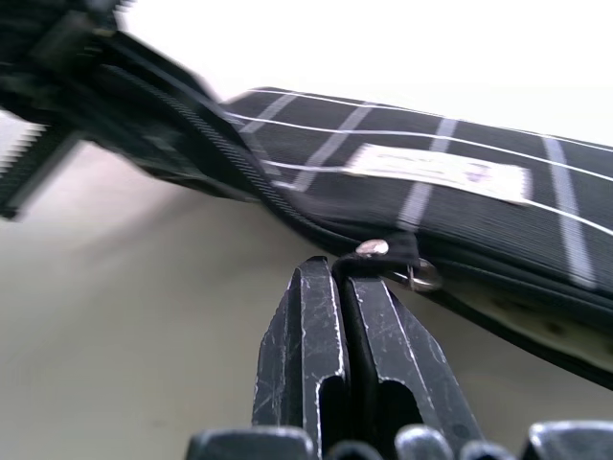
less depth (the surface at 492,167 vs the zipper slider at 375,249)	The zipper slider at 375,249
